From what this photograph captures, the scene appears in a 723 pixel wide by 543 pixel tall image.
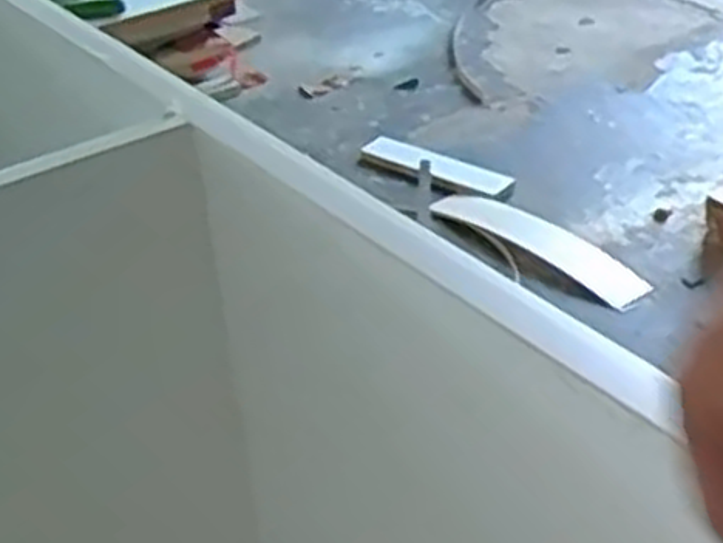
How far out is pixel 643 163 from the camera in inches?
64.22

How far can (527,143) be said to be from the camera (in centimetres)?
171.2

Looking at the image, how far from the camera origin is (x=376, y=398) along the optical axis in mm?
735

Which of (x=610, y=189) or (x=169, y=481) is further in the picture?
(x=610, y=189)

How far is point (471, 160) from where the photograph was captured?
1645 mm

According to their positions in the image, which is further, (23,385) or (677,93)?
(677,93)

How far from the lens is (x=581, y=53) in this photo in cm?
200.8

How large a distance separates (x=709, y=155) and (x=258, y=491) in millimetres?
1090

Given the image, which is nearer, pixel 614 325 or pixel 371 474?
pixel 371 474

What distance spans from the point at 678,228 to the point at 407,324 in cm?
85.5

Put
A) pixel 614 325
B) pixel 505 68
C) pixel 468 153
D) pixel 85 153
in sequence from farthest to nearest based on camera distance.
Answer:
pixel 505 68, pixel 468 153, pixel 614 325, pixel 85 153

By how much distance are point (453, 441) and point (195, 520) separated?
178mm

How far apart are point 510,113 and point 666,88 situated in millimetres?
258

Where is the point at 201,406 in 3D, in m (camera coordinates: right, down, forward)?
(-0.100, 0.084, 0.721)

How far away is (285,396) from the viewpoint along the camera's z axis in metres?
0.732

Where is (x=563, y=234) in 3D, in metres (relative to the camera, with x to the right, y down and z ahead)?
(0.262, -0.048, 1.486)

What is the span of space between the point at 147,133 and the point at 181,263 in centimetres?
7.5

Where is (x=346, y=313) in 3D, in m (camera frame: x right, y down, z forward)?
(-0.009, 0.026, 0.709)

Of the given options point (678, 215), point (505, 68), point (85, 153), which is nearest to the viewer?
point (85, 153)

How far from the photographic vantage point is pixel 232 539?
0.773m

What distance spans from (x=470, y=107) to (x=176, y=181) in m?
1.231

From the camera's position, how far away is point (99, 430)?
692mm

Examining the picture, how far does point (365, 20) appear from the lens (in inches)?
84.74
